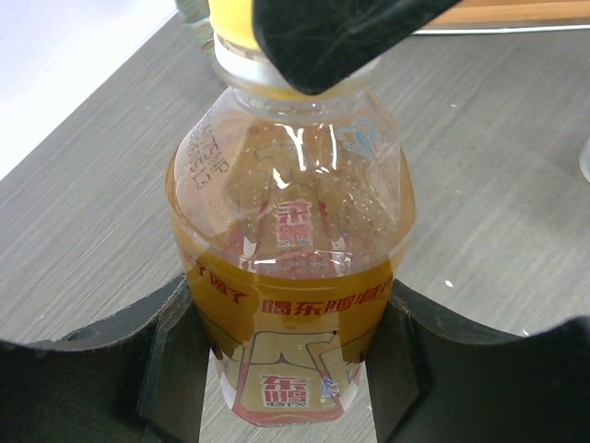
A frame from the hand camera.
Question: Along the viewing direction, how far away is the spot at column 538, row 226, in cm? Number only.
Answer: 28.5

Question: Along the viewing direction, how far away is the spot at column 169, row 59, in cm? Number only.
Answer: 48.3

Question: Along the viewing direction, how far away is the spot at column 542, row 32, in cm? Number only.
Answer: 34.7

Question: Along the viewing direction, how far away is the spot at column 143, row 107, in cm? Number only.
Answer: 46.2

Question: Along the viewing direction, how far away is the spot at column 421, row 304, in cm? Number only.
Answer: 9.5

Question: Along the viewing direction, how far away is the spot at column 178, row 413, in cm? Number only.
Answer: 9.5

